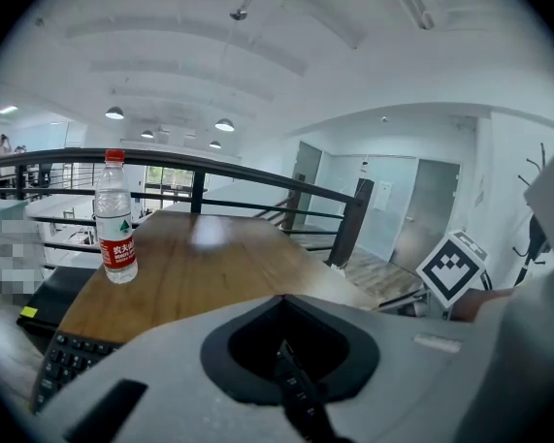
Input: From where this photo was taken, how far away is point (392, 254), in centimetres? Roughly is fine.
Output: 275 centimetres.
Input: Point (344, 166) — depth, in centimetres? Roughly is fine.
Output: 395 centimetres.
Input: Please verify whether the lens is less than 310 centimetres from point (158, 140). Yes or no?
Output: No.
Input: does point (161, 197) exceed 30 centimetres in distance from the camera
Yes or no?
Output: Yes.
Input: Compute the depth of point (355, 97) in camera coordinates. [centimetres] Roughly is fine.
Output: 154 centimetres.
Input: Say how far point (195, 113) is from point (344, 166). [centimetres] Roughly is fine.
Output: 521 centimetres.
